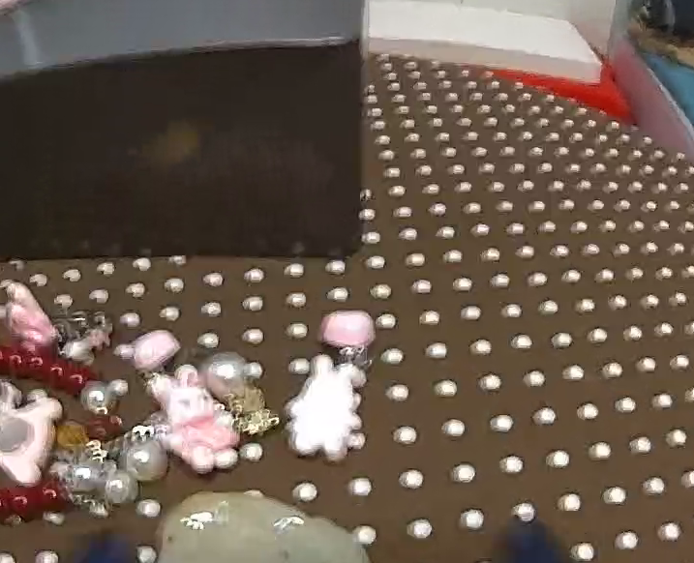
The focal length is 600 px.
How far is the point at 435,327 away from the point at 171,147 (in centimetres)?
8.6

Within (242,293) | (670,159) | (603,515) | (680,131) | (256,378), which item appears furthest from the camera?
(680,131)

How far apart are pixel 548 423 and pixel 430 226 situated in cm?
7.8

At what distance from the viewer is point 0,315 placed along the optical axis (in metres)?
0.17

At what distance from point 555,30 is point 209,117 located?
52.76 inches

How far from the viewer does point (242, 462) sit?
130mm

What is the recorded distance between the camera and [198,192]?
16.4 centimetres

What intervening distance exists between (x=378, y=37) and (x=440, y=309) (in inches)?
43.96

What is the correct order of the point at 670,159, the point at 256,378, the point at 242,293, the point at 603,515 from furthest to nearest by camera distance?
the point at 670,159 > the point at 242,293 > the point at 256,378 > the point at 603,515

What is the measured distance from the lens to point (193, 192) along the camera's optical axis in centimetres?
16.5

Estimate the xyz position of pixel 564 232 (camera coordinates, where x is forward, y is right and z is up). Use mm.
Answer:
(191, 73, 18)

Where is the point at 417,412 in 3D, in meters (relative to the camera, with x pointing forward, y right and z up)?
(0.140, 0.017, -0.031)

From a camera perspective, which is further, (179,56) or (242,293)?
(242,293)

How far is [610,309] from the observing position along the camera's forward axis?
166 mm

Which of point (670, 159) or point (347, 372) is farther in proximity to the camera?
point (670, 159)

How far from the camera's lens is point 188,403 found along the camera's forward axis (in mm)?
128

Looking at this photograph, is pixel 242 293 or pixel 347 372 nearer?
pixel 347 372

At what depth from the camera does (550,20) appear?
1.31 m

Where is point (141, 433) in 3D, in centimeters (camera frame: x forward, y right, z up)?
(12.9, -4.7, -3.4)

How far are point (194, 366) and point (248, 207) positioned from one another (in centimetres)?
4.8

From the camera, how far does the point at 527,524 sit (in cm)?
11.8

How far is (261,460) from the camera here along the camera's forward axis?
0.428 feet

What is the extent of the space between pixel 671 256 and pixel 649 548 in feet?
0.35
